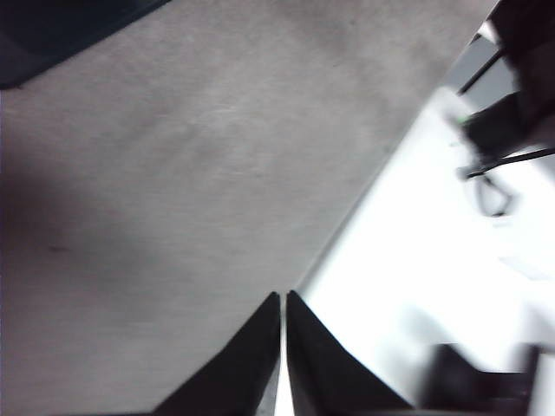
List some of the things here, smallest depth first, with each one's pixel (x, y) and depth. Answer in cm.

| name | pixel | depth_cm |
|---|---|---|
| black plastic part | [35, 35] | 29.8 |
| black plastic part | [453, 383] | 33.2 |
| black plastic part | [498, 130] | 42.8 |

